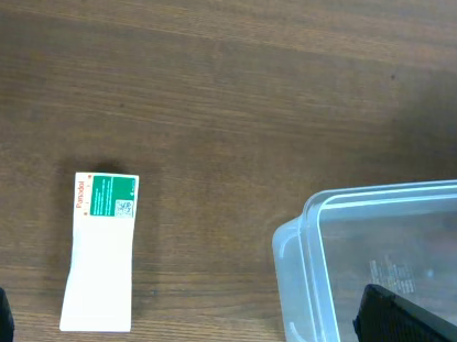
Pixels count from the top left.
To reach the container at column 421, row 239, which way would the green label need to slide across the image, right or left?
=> right
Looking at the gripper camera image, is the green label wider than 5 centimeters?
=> nope
